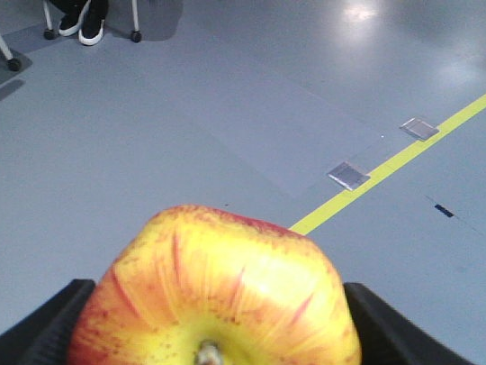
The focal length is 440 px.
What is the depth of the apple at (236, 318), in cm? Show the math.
True size ≈ 6.3 cm
Edges: (78, 318), (350, 318)
Size in pixels = 350 - 78 = 272 px
Depth = focal length × true size / size in pixels = 440 × 6.3 / 272 = 10.2 cm
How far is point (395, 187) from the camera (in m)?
1.63
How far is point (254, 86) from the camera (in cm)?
207.5
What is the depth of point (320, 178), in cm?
165.8
